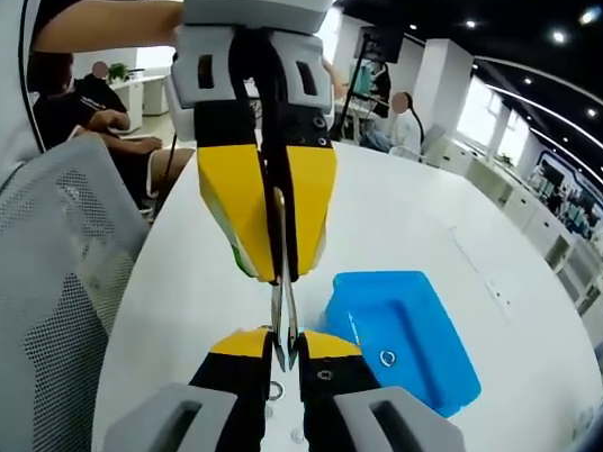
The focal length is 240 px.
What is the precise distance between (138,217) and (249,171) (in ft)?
0.92

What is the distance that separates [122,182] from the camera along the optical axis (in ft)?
0.78

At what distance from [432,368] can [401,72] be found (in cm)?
487.7

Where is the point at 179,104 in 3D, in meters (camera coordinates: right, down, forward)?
(-0.046, -0.047, 0.074)

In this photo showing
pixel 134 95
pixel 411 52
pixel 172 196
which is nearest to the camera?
pixel 172 196

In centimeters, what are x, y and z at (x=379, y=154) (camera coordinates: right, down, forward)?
(29.9, -26.9, 83.9)

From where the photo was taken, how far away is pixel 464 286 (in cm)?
33.5

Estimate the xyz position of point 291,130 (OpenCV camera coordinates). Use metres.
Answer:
(-0.003, -0.037, 0.088)

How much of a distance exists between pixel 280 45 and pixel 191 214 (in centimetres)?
29.0

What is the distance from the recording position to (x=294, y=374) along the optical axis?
0.19 meters

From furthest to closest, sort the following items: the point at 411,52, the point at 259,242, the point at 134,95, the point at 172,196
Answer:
the point at 411,52, the point at 134,95, the point at 172,196, the point at 259,242

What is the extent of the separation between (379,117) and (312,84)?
2.48 metres

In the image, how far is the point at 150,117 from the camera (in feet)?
9.96

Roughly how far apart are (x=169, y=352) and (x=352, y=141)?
241.9cm

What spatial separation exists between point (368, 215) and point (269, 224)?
39.4cm

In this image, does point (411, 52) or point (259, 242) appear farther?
point (411, 52)

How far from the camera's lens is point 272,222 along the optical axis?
0.08 metres

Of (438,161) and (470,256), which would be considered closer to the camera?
(470,256)

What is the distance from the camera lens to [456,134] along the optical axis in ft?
11.93

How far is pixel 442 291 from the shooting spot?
1.036 feet

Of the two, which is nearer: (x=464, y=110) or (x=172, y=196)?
(x=172, y=196)

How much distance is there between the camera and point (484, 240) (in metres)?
0.50

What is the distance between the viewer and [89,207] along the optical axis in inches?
7.71
